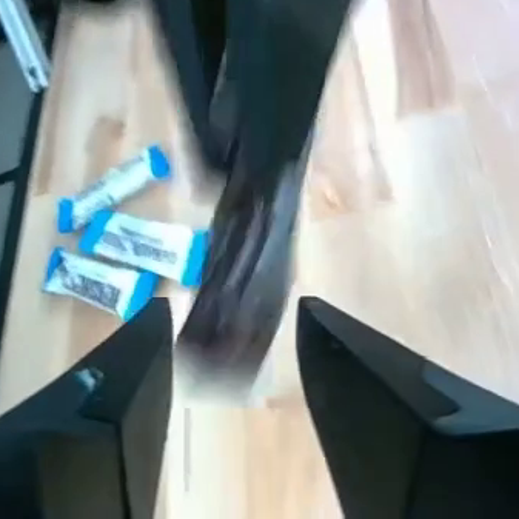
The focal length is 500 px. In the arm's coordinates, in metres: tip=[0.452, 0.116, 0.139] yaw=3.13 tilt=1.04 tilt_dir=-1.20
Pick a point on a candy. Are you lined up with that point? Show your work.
Candy: pixel (241, 257)
Spot straight below the gripper: (398, 432)
Error right in the image ~ 0.000 m
Error up in the image ~ 0.015 m
Image right, in the arm's axes = (cos(yaw), sin(yaw)) = (cos(3.13), sin(3.13)) = (-1.000, 0.012)
Image up, in the arm's axes = (-sin(yaw), cos(yaw)) = (-0.012, -1.000)
Move = error right * image right + error up * image up = 0.000 * (-1.000, 0.012) + 0.015 * (-0.012, -1.000) = (0.000, -0.015) m
Target = tip + move = (0.452, 0.116) + (0.000, -0.015) = (0.452, 0.101) m
Length of the move = sqrt(0.000**2 + (-0.015)**2) = 0.015 m
Lined up (within 0.02 m)? 0.015 < 0.02, so yes
